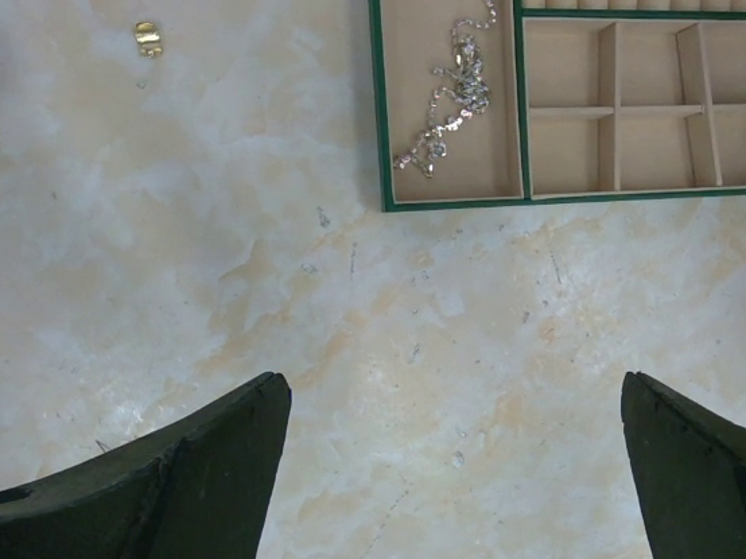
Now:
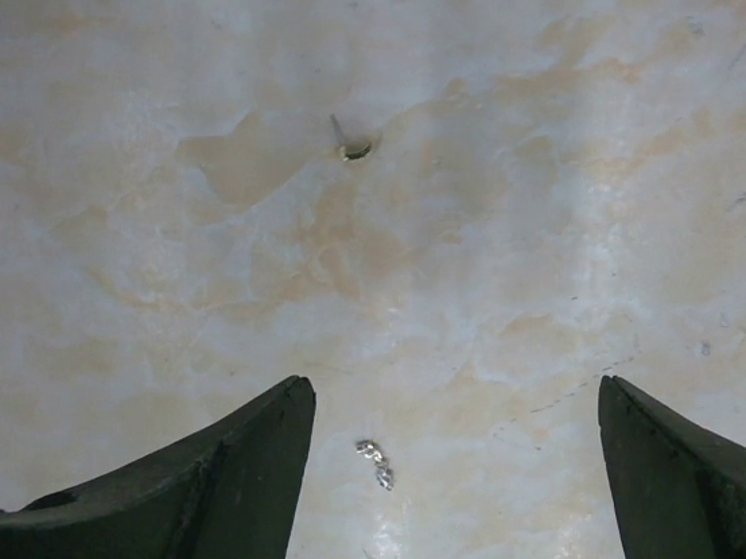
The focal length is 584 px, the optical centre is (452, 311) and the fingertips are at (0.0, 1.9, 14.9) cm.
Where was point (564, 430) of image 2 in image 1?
out of view
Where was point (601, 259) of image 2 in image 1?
[338, 438]
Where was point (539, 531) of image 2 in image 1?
out of view
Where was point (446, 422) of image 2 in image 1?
out of view
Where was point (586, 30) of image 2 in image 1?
[237, 309]
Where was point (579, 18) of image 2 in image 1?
[227, 303]
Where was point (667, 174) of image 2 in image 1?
[350, 362]
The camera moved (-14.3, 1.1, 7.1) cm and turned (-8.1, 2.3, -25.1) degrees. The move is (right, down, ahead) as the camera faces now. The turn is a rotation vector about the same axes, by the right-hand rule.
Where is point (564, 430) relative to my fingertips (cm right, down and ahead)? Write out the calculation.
In image 1: out of view, so can't triangulate
Estimated depth ≈ 25.9 cm
Right of the camera = (x − centre x) × depth ÷ focal length = (564 − 452) × 25.9 ÷ 584 = 5.0 cm
Down from the camera = (y − centre y) × depth ÷ focal length = (430 − 311) × 25.9 ÷ 584 = 5.3 cm
Offset = (right, down, depth) − fingertips = (5.0, 5.3, 25.9) − (0.0, 1.9, 14.9) = (5.0, 3.4, 11.0) cm
Between the fingers? no
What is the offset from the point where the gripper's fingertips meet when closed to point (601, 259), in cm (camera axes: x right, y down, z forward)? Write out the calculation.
In image 1: (338, 438)
Lens distortion: small
Corrected for the turn = (338, 438) rotated by (8.1, -2.3, 25.1) degrees = (291, 292)
Disparity in x = 291 − 601 = -310 px
Pixels from centre = 291 − 452 = -161 px
Depth = (focal length × move right − pixels from centre × move ahead) ÷ disparity = (584 × (-14.3) − (-161) × 7.1) ÷ (-310) = (-8351.2 − (-1143.1)) ÷ (-310) = -7208.1 ÷ (-310) = 23.3 cm
Right of the camera = (x − centre x) × depth ÷ focal length = (601 − 452) × 23.3 ÷ 584 = 5.9 cm
Down from the camera = (y − centre y) × depth ÷ focal length = (259 − 311) × 23.3 ÷ 584 = -2.1 cm
Offset = (right, down, depth) − fingertips = (5.9, -2.1, 23.3) − (0.0, 1.9, 14.9) = (5.9, -4.0, 8.4) cm
Between the fingers? no
